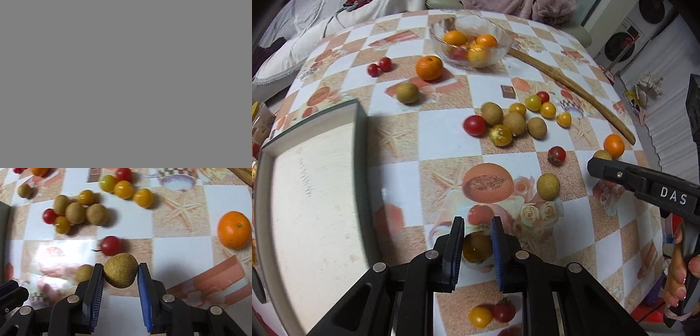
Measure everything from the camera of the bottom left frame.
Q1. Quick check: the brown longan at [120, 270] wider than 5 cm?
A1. no

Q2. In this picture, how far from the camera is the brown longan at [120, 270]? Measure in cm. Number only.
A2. 10.6

